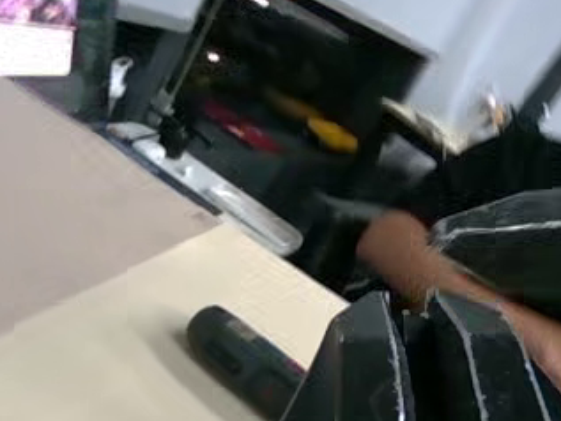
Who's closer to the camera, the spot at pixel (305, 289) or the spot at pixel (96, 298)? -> the spot at pixel (96, 298)
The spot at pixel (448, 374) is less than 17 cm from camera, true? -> yes
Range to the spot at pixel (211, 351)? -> 45.3 cm
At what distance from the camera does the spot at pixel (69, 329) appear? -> 42.5 cm
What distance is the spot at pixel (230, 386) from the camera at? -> 44.2 cm
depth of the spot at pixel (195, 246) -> 61.1 cm
